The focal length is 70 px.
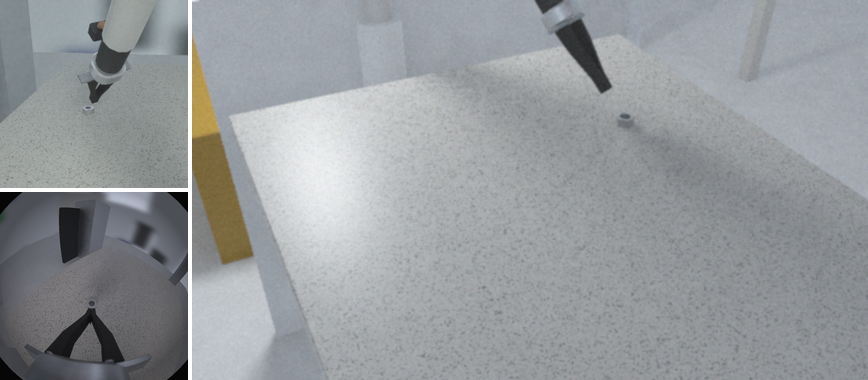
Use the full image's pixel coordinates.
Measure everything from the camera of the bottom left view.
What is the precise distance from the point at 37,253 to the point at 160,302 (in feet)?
9.205

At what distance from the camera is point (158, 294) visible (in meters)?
0.273

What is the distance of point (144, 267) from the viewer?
0.410 metres

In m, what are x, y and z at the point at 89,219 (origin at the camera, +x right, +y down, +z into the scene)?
(-0.089, -1.168, 0.930)

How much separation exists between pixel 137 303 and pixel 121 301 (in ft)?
0.211

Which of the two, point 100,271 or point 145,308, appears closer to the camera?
point 145,308

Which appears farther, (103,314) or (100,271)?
(100,271)

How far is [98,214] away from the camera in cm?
87.1

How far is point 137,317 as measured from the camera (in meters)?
0.193

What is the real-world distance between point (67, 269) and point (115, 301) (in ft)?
0.744

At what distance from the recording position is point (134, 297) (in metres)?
0.242

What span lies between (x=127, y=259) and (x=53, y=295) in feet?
1.485

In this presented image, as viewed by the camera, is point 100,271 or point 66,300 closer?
point 66,300

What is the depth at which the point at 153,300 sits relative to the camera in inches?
9.59

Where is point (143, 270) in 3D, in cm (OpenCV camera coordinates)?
(30.8, -9.6, 37.8)

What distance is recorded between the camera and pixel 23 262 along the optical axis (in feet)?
4.633

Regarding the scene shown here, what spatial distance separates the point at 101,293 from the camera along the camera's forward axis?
237 mm

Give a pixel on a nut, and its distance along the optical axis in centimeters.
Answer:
[92, 302], 20.6 centimeters
